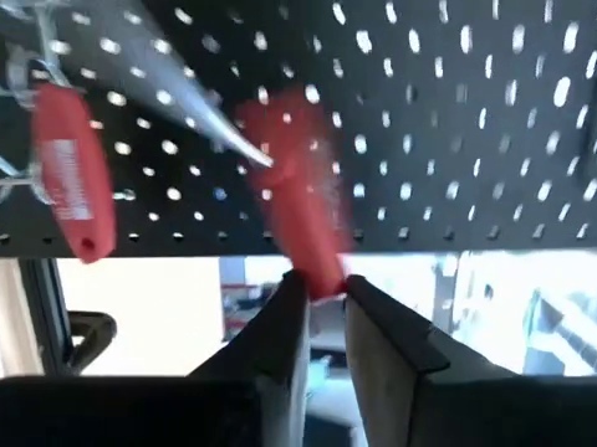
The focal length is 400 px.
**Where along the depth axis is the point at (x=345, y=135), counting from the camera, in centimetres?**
That's 20.6 cm.

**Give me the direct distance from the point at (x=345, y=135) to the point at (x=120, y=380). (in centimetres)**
That's roughly 18.4 cm.

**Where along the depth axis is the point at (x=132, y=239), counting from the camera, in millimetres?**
It's about 212 mm away.

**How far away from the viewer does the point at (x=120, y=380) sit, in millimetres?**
Depth: 35 mm.

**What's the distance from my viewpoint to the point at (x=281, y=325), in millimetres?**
Approximately 74 mm.

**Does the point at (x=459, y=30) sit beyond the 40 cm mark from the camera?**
no

